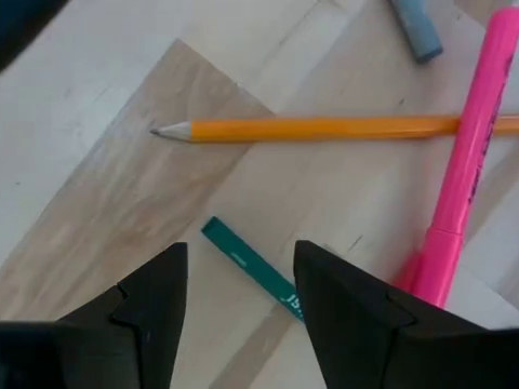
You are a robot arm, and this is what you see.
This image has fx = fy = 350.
To reach the pink highlighter near (463, 162), how far do I go left or right, up or down, forward or back in inches? Roughly is fine. Format: JSON Count left and up and forward as positive. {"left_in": -3, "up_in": 1, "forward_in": 1}
Distance from the end of the fingers to the orange pencil near (338, 129), please. Give it in inches. Roughly is fine. Format: JSON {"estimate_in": 2}
How much distance separates the camera from the green crayon near (252, 271) in inches? Roughly is fine. Format: JSON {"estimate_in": 5}
